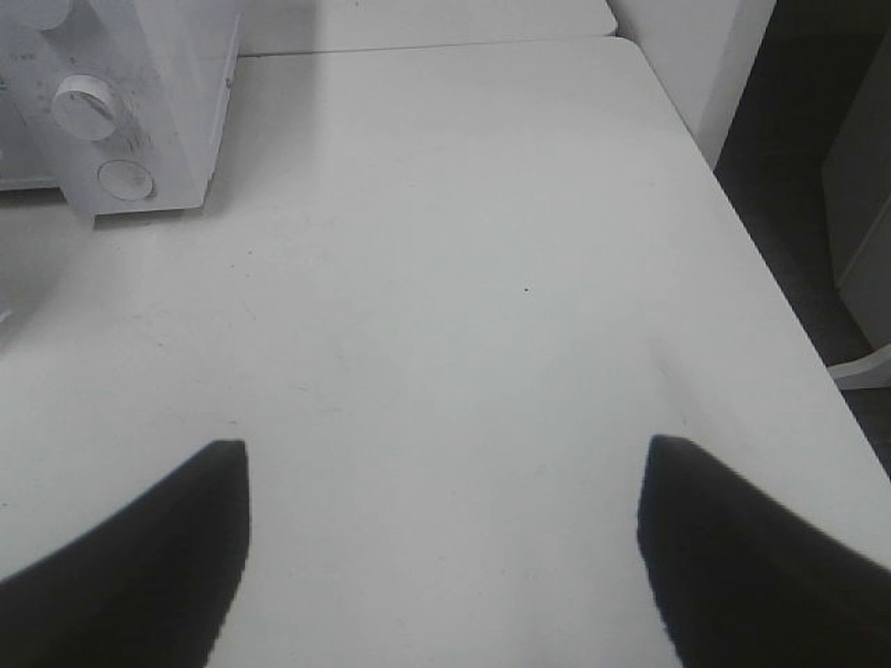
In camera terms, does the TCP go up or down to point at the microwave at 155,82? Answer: up
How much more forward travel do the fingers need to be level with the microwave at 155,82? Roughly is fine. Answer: 36 cm
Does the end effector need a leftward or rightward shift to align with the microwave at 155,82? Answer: left
